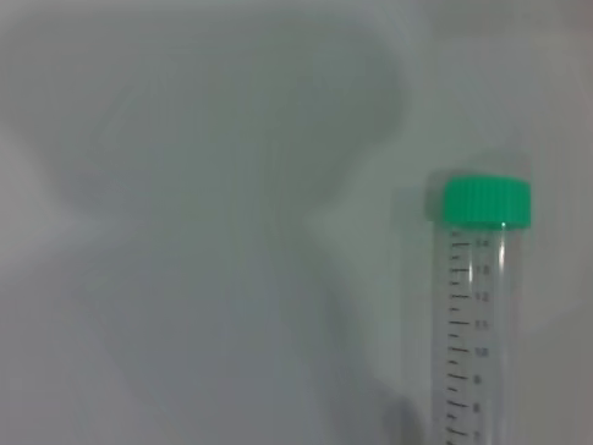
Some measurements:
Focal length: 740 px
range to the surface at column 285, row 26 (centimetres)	19.7
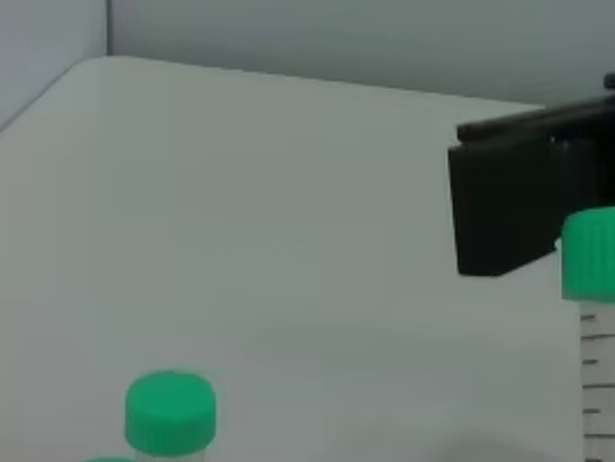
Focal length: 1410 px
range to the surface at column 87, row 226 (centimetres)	62.5
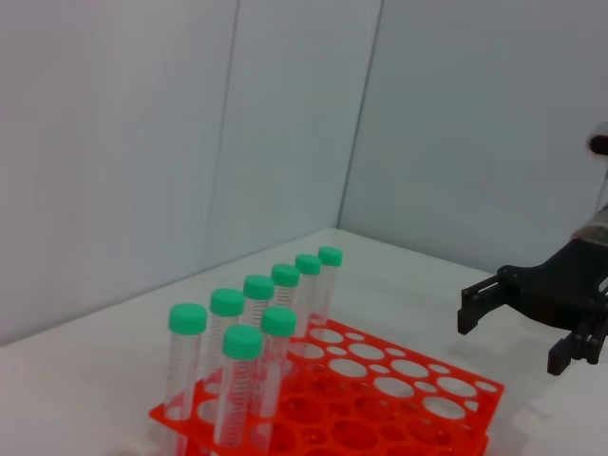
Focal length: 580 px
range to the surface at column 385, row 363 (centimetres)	44.0
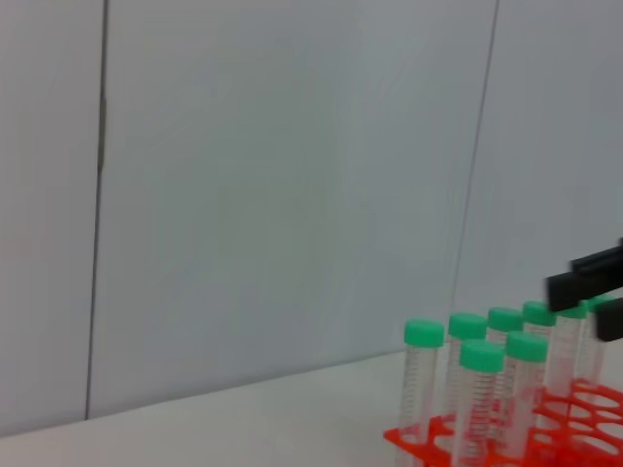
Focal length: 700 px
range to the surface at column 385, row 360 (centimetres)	67.1
